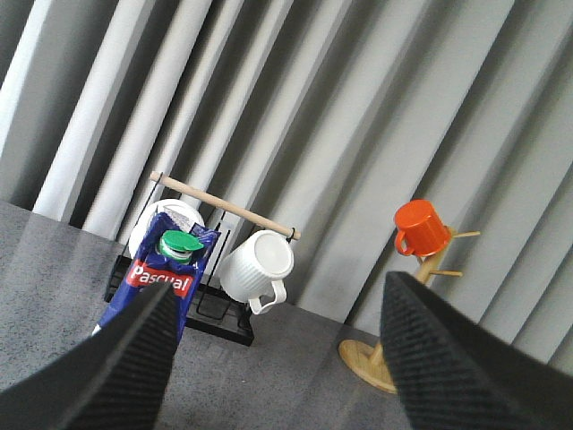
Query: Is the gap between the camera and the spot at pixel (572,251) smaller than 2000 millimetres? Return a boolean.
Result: true
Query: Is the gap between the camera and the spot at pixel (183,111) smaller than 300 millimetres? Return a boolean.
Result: false
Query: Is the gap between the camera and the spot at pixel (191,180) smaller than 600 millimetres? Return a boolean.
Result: false
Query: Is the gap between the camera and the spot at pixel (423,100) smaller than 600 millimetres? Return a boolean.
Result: false
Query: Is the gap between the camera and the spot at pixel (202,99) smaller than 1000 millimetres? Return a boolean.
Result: true
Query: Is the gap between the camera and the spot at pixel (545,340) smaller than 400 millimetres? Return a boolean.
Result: false
